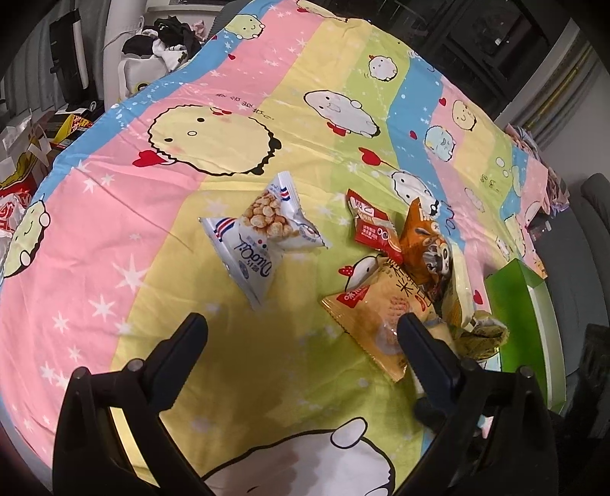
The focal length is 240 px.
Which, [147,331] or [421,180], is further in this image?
[421,180]

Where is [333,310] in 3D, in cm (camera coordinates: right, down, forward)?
(2.0, 4.3, 16.0)

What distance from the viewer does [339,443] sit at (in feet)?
0.37

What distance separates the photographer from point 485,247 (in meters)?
0.34

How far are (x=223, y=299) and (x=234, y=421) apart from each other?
79 millimetres

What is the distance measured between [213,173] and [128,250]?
0.10m

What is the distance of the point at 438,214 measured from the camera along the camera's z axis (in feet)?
1.05

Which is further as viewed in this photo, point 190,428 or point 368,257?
point 368,257

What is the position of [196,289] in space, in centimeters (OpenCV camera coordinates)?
(-7.1, 2.6, 14.1)

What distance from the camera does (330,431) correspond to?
4.55 inches

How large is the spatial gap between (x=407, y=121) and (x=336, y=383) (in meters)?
0.56

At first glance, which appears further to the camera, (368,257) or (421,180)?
(421,180)

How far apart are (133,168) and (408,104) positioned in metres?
0.56

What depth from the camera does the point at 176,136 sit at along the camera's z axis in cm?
19.2

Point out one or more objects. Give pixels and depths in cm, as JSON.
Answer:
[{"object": "orange pack", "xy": [366, 317], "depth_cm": 15.2}, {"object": "sheet", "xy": [153, 229], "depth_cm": 13.9}]

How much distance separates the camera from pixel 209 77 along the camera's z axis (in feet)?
0.92

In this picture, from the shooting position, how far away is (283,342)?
145mm

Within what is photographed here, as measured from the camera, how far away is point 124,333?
10.3cm
